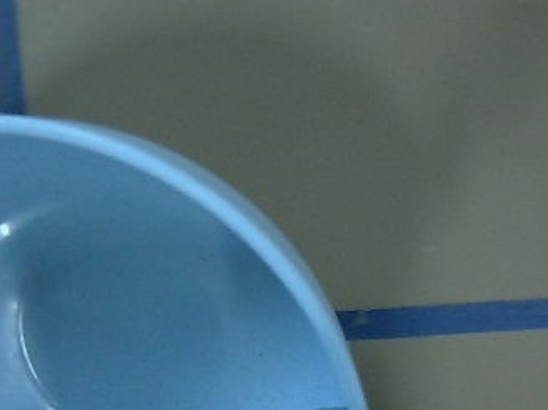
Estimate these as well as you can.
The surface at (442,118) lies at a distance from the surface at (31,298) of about 12.1 cm.
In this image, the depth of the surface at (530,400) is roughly 23.6 cm.
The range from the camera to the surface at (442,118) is 21.6 cm.
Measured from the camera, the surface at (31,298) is 20.5 cm away.
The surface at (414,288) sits 22.8 cm from the camera.
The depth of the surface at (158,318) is 20.5 cm.
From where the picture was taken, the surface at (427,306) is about 22.9 cm away.
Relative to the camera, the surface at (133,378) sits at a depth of 20.8 cm.
